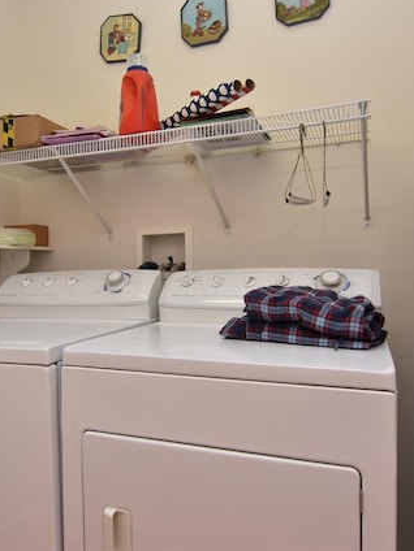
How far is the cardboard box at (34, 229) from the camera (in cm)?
205.2
